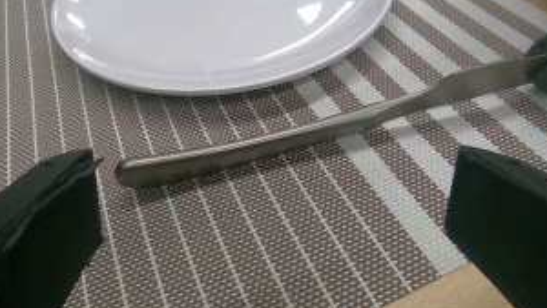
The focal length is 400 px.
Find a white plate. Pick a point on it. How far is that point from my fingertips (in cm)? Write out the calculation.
Where the fingertips would meet: pixel (266, 168), depth ≈ 11.4 cm
White plate: pixel (206, 10), depth ≈ 24.1 cm
Ahead = object depth - fingertip depth = 24.1 - 11.4 = 12.7 cm
Right of the fingertips ≈ -2.5 cm
Down from the fingertips ≈ -8.8 cm
Straight-line distance = √(ahead² + right² + down²) = √(12.7² + (-2.5)² + (-8.8)²) = 15.7 cm
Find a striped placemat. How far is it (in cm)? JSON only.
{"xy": [254, 254], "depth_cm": 14.4}
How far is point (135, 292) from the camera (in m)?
0.139
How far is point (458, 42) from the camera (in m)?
0.208
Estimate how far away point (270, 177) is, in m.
0.164
